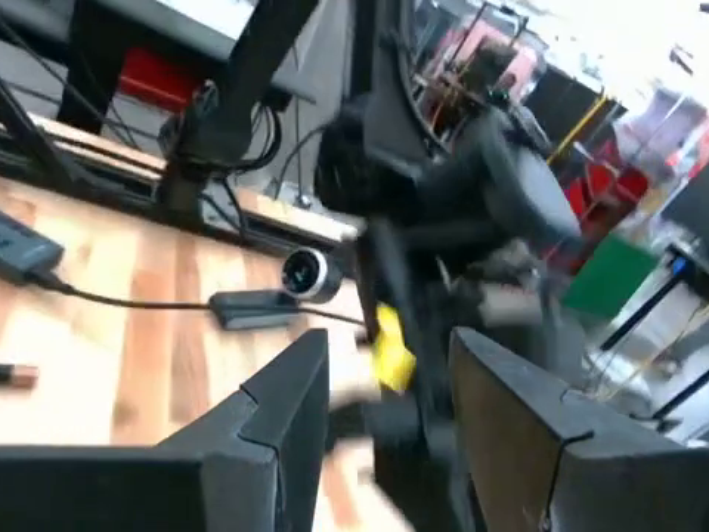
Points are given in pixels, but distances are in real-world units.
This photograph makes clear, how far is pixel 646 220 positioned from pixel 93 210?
4.326 meters

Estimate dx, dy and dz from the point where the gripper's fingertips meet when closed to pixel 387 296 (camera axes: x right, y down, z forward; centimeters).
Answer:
(1.0, -0.3, 15.2)

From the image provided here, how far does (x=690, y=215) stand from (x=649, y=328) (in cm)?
89.1

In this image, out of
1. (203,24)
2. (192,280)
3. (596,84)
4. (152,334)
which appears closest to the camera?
(152,334)

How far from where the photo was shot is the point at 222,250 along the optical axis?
0.613 metres

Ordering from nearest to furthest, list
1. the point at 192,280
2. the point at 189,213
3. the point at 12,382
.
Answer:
the point at 12,382, the point at 192,280, the point at 189,213

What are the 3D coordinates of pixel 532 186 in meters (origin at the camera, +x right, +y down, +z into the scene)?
(0.087, -0.039, 0.235)

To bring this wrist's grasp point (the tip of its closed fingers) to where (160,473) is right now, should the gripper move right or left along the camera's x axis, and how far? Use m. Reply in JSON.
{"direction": "left", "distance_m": 0.022}

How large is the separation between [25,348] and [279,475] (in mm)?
394

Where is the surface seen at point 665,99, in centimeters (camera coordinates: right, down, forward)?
(243.6, -130.4, 377.8)

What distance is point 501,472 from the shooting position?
7.7 centimetres

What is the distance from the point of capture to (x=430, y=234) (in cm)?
26.2

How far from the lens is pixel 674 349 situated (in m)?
3.201

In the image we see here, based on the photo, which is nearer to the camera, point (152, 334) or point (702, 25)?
point (152, 334)

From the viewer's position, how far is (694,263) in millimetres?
2879

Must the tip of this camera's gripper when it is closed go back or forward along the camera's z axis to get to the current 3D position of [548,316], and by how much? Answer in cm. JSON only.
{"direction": "forward", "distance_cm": 12.8}

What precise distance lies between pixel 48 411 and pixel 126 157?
40.9cm

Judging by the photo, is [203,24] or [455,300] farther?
[203,24]

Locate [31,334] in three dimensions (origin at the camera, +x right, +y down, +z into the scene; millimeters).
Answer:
(-263, 56, 377)

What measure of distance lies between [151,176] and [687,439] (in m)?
3.515

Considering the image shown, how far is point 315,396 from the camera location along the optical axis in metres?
0.085

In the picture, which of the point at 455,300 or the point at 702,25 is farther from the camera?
the point at 702,25

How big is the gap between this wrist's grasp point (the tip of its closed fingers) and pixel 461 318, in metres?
0.151

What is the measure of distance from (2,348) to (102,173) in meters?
0.295

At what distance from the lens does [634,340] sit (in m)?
3.458

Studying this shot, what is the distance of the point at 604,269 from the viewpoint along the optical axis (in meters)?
4.073

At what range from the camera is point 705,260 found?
282.9 centimetres
